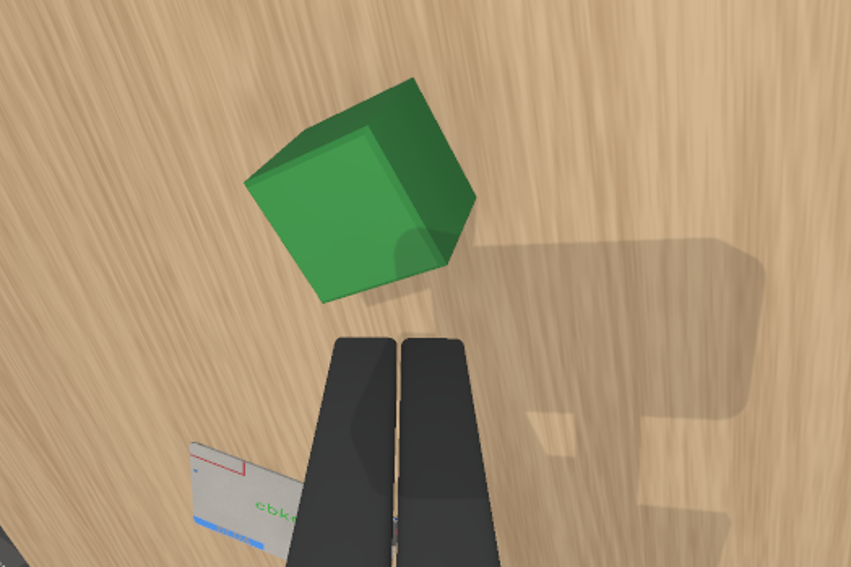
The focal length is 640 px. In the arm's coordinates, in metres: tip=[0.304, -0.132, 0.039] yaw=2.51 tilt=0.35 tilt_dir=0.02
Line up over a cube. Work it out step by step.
Cube: at (367, 195)
Going straight down, the gripper lands at: (448, 253)
Error right in the picture ~ -0.011 m
Error up in the picture ~ 0.033 m
Picture right, in the arm's axes = (cos(yaw), sin(yaw)) = (cos(2.51), sin(2.51)) = (-0.807, 0.590)
Picture up, in the arm's axes = (-sin(yaw), cos(yaw)) = (-0.590, -0.807)
Move = error right * picture right + error up * picture up = -0.011 * (-0.807, 0.590) + 0.033 * (-0.590, -0.807) = (-0.011, -0.033) m
Target = tip + move = (0.304, -0.132) + (-0.011, -0.033) = (0.293, -0.165) m
Distance to move = sqrt((-0.011)**2 + (-0.033)**2) = 0.035 m
Lined up before the move (within 0.02 m)? 0.035 >= 0.02, so no
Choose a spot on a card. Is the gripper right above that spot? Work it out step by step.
Card: at (246, 501)
Going straight down, the gripper lands at: (448, 253)
Error right in the picture ~ -0.076 m
Error up in the picture ~ -0.132 m
Picture right, in the arm's axes = (cos(yaw), sin(yaw)) = (cos(2.51), sin(2.51)) = (-0.807, 0.590)
Picture up, in the arm's axes = (-sin(yaw), cos(yaw)) = (-0.590, -0.807)
Move = error right * picture right + error up * picture up = -0.076 * (-0.807, 0.590) + (-0.132) * (-0.590, -0.807) = (0.139, 0.062) m
Target = tip + move = (0.304, -0.132) + (0.139, 0.062) = (0.443, -0.070) m
Distance to move = sqrt(0.139**2 + 0.062**2) = 0.152 m
Lined up (within 0.02 m)? 0.152 >= 0.02, so no
